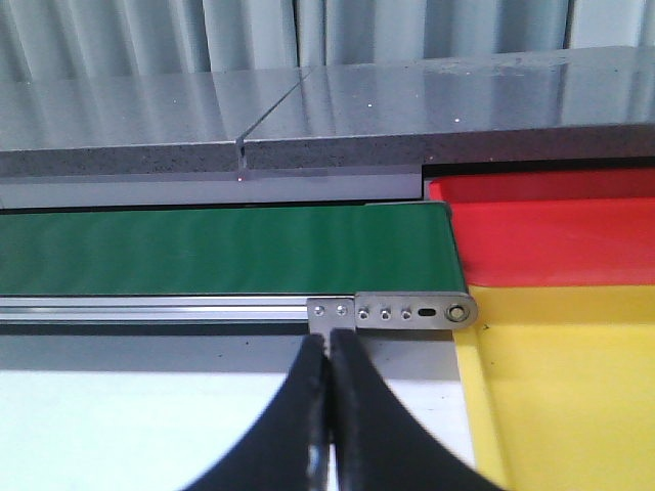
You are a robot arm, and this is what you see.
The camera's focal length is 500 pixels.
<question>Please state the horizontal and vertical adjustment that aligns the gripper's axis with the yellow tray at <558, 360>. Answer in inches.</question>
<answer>6.4 inches right, 5.6 inches down</answer>
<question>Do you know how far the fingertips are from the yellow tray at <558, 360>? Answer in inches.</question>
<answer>11.9 inches</answer>
